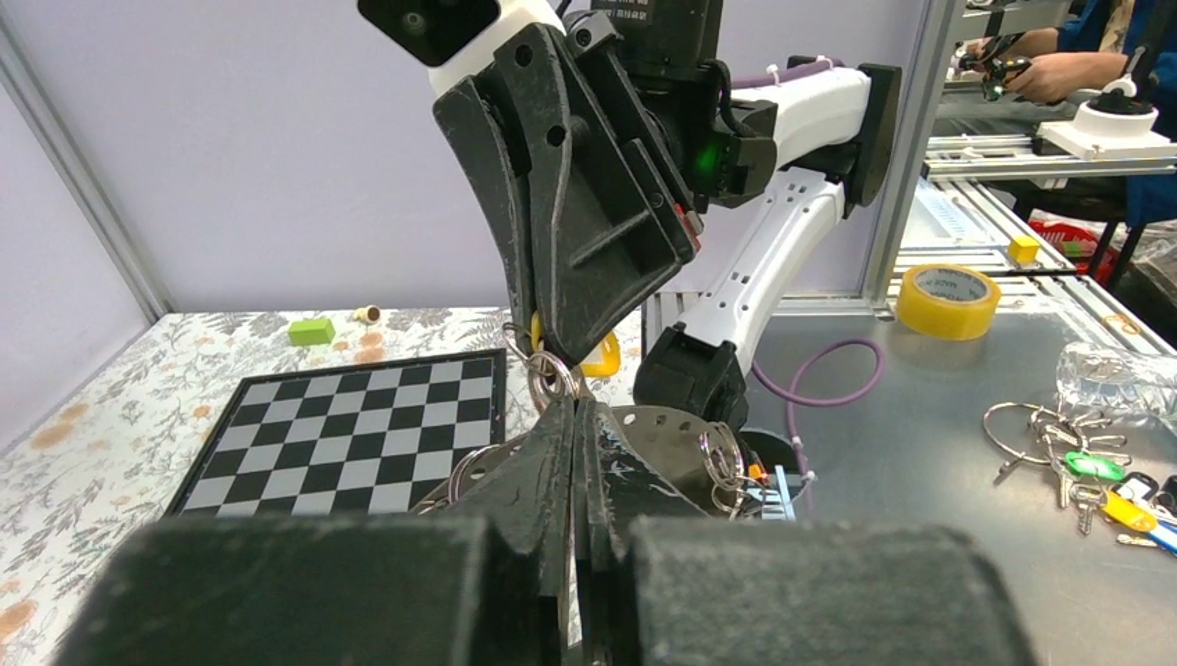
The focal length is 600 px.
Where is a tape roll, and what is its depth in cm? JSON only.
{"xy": [945, 308], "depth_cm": 69.2}
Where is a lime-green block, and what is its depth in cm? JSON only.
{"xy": [312, 332], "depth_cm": 77.8}
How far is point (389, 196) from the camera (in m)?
0.776
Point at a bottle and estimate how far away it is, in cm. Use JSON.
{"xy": [1113, 380], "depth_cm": 57.5}
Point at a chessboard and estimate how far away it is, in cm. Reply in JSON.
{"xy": [336, 440], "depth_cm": 61.0}
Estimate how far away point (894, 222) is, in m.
0.719
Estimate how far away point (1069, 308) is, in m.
0.739
